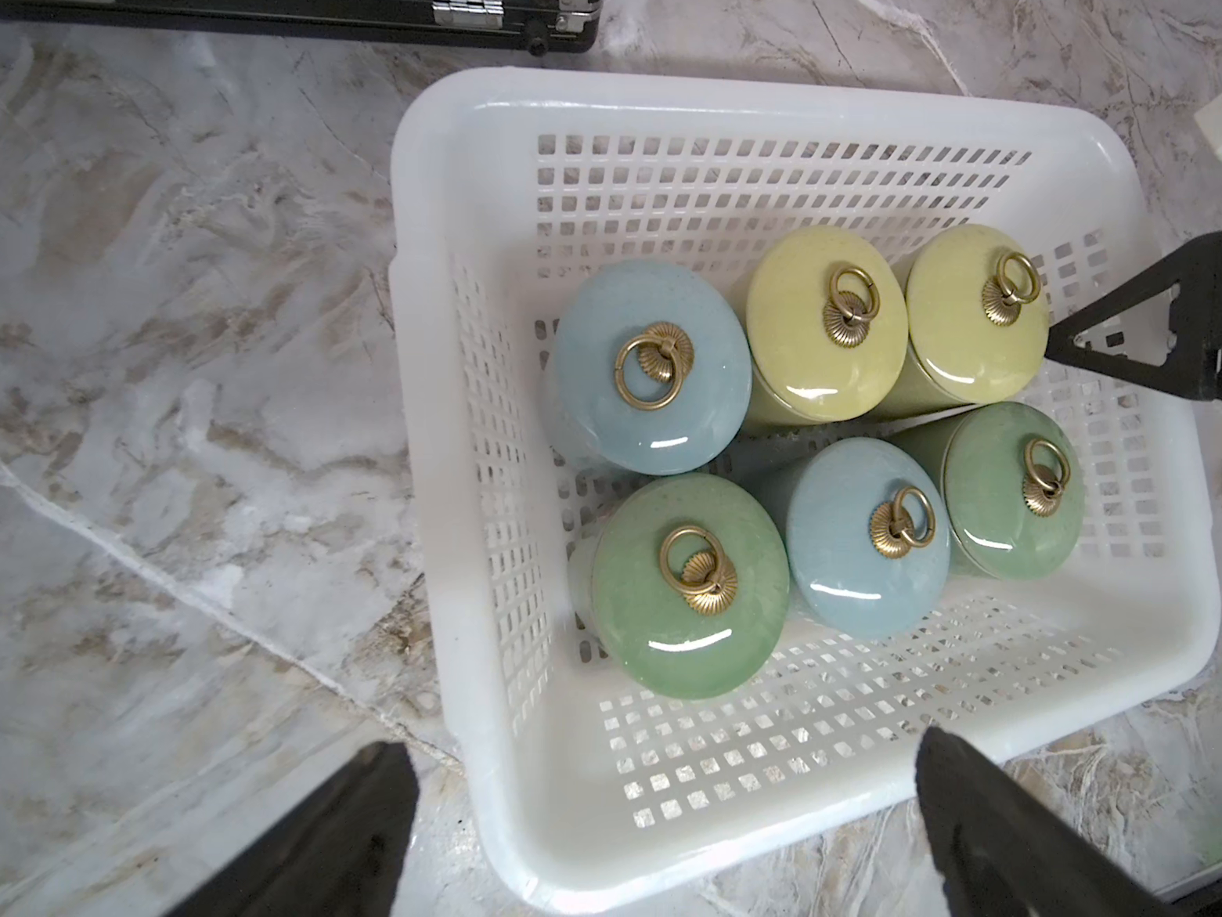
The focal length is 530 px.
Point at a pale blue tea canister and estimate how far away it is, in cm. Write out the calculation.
Position in the image: (646, 386)
Edges: (638, 472), (656, 261)
Span in pixels = sqrt((656 - 638)^2 + (472 - 261)^2) = 212 px
True span ≈ 7.4 cm
Distance = focal length * true span / span in pixels = 530 * 7.4 / 212 = 18.5 cm
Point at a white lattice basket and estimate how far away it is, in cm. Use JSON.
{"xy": [557, 175], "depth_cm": 20.8}
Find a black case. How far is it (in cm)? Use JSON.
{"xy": [536, 14], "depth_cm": 26.3}
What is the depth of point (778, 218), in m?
0.266
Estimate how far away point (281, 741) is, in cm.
23.3
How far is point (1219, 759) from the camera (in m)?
0.392
